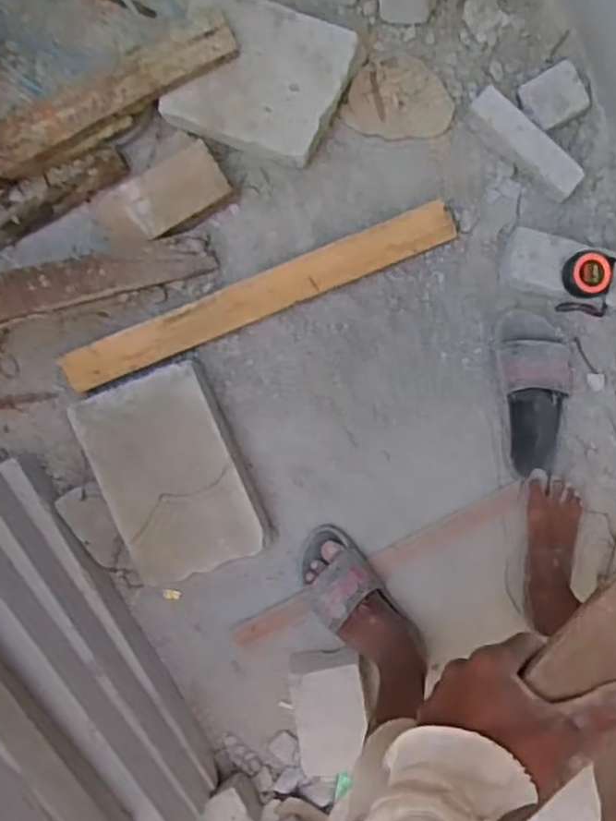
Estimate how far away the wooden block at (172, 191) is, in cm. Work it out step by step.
Opposite edges: (107, 231), (219, 165)
Actual span ≈ 20.1 cm
Span in the image = √((219 − 107)² + (231 − 165)²) = 130 px
Focal length ≈ 740 px
Distance from the camera = focal length × actual span / span in the image = 740 × 20.1 / 130 = 114.4 cm
